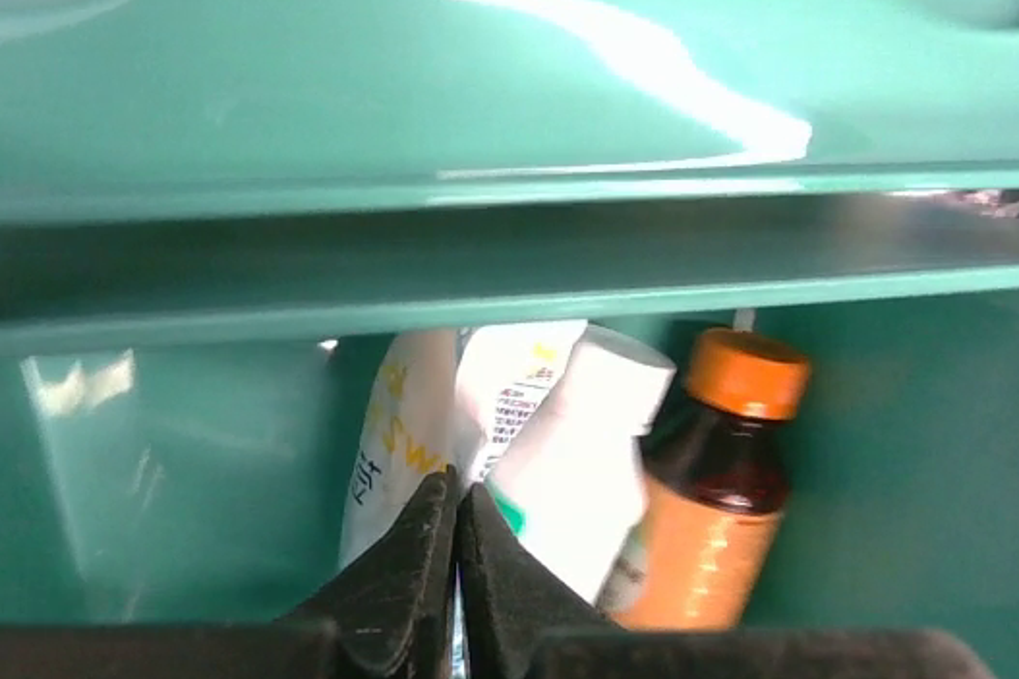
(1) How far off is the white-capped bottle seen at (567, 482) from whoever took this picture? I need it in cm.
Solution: 19.3
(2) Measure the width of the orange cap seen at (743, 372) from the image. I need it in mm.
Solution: 30
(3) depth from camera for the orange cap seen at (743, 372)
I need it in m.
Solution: 0.200
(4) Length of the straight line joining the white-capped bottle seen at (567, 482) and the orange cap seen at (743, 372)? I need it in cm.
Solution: 5.6
